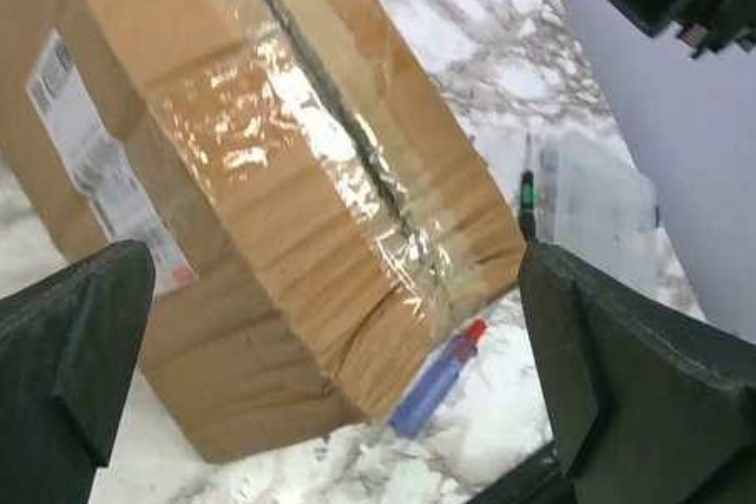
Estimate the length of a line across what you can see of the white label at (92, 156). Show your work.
Physical size ≈ 12.4 cm
Endpoints: (38, 60), (168, 290)
Apparent size = √((168 − 38)² + (290 − 60)²) = 264 px
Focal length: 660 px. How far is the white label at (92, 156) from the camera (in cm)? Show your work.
Distance from the camera = focal length × physical size ÷ apparent size = 660 × 12.4 ÷ 264 = 31.0 cm
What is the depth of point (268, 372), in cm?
28.4
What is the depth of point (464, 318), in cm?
30.5
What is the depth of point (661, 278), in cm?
74.3
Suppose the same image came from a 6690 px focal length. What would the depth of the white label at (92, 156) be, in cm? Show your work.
Distance from the camera = focal length × physical size ÷ apparent size = 6690 × 12.4 ÷ 264 = 314.2 cm
